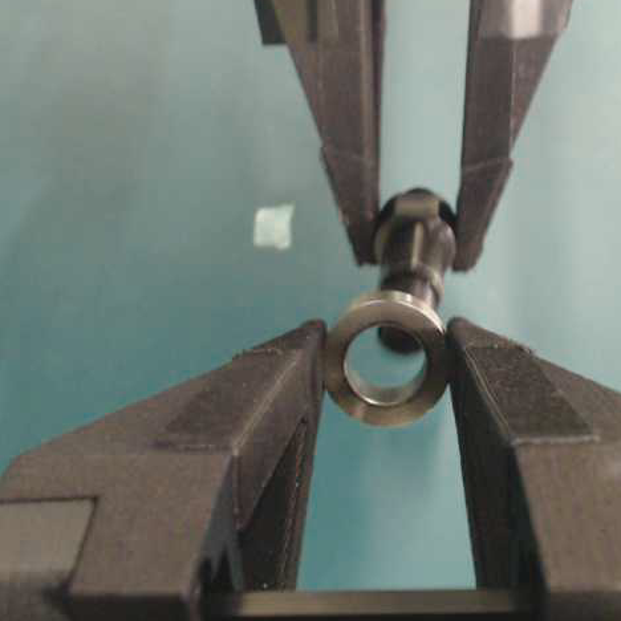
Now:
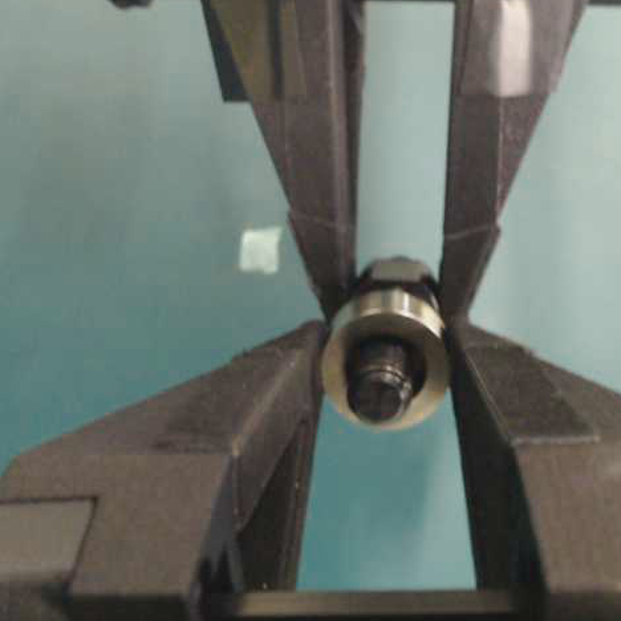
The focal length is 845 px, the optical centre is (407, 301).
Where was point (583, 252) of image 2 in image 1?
[583, 232]
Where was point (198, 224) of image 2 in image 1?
[213, 203]
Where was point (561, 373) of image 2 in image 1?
on the gripper
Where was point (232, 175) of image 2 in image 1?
[246, 157]
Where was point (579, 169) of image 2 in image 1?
[579, 153]
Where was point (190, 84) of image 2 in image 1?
[205, 71]
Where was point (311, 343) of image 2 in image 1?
on the gripper
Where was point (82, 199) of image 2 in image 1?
[102, 179]
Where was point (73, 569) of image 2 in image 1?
on the gripper
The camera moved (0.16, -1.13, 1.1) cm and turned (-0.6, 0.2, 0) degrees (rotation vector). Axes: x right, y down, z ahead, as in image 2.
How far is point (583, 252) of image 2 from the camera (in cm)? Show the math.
Same point in image 1: (583, 232)
Lens distortion: small
Corrected for the turn = (583, 232) rotated by (0.6, -0.2, 0) degrees = (580, 223)
Parallax in y = 223 - 252 = -29 px
Pixels from centre = 223 - 301 = -78 px
Depth = (focal length * move down - pixels from centre * move ahead) / parallax = (845 * (-1.13) - (-78) * 1.1) / (-29) = (-954.85 - (-85.8)) / (-29) = -869.05 / (-29) = 30.0 cm
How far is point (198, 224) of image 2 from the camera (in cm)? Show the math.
Same point in image 1: (213, 203)
Lens distortion: small
Corrected for the turn = (213, 203) rotated by (0.6, -0.2, 0) degrees = (210, 194)
Parallax in y = 194 - 224 = -30 px
Pixels from centre = 194 - 301 = -107 px
Depth = (focal length * move down - pixels from centre * move ahead) / parallax = (845 * (-1.13) - (-107) * 1.1) / (-30) = (-954.85 - (-117.7)) / (-30) = -837.15 / (-30) = 27.9 cm
